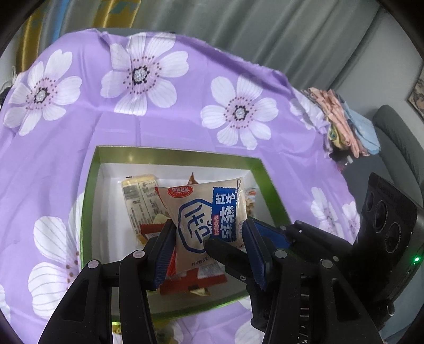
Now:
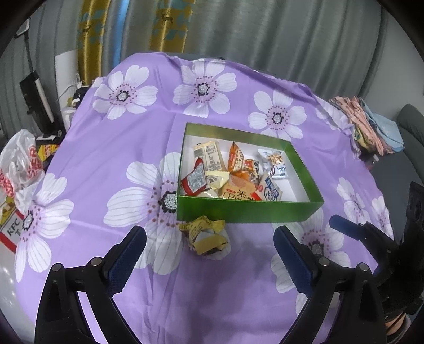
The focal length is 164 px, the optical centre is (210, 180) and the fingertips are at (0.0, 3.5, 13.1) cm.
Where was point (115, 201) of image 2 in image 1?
[35, 284]
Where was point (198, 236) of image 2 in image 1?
out of view
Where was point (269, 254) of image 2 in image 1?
[232, 328]
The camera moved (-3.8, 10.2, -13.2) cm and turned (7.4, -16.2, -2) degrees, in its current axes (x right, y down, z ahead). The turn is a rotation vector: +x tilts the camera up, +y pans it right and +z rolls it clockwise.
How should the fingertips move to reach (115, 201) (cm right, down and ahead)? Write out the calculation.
Same point in image 1: (35, 284)
Lens distortion: too large to triangulate
Depth by eye ≈ 25.0 cm
Right of the camera ≈ -16.6 cm
Down from the camera ≈ 3.7 cm
From the fingertips = (right, down, depth) - fingertips = (-16.6, 3.7, 25.0) - (0.0, 3.5, 13.1) = (-16.6, 0.2, 11.9) cm
Between the fingers? no
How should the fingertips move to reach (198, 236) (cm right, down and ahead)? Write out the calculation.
Same point in image 1: out of view, so can't triangulate
Depth by eye ≈ 20.0 cm
Right of the camera ≈ -1.5 cm
Down from the camera ≈ 7.2 cm
From the fingertips = (right, down, depth) - fingertips = (-1.5, 7.2, 20.0) - (0.0, 3.5, 13.1) = (-1.5, 3.7, 6.9) cm
Between the fingers? no
